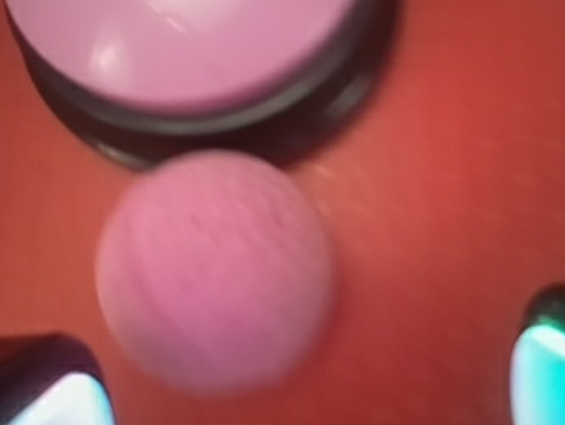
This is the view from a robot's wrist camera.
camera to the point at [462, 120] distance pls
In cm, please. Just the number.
12.1
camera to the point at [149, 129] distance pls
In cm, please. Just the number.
10.3
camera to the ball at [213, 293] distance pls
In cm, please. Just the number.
8.9
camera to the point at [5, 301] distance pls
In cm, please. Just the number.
12.5
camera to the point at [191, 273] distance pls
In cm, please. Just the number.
8.9
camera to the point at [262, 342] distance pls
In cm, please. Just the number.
9.2
